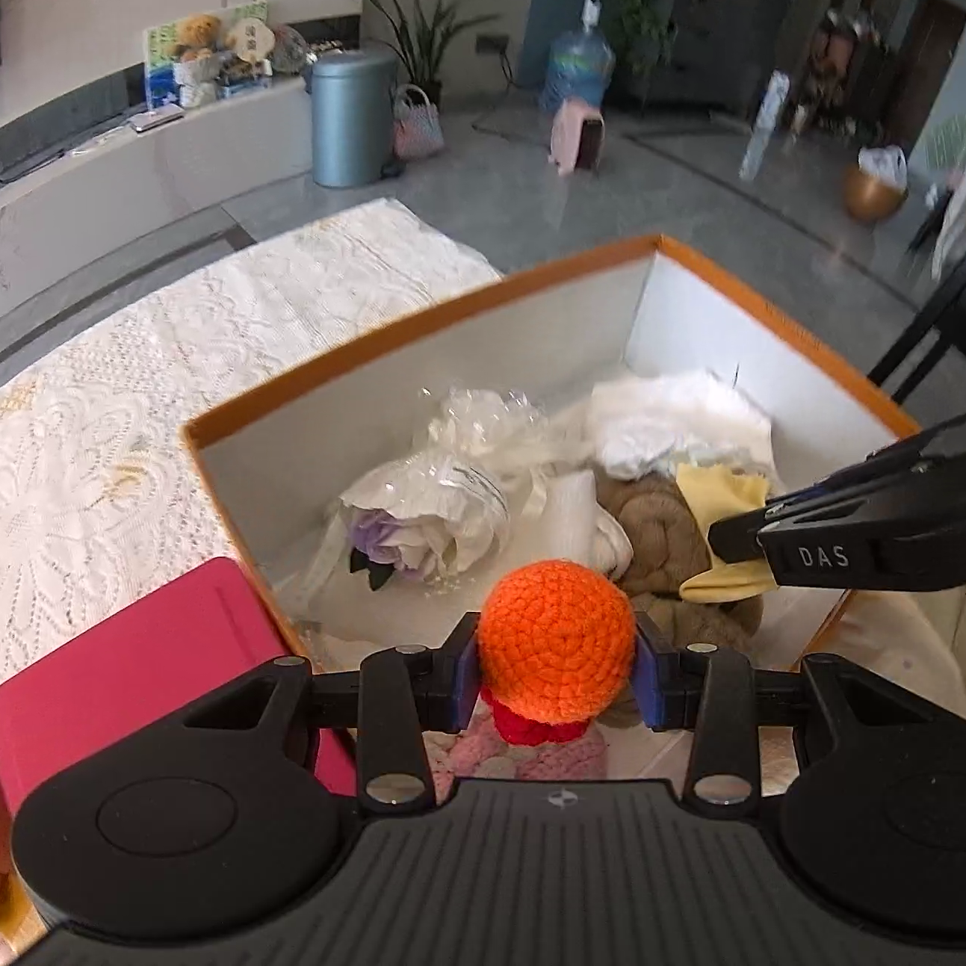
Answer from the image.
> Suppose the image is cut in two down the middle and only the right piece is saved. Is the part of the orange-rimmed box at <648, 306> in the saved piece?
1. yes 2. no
1
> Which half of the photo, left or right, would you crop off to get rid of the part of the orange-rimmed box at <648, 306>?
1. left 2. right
2
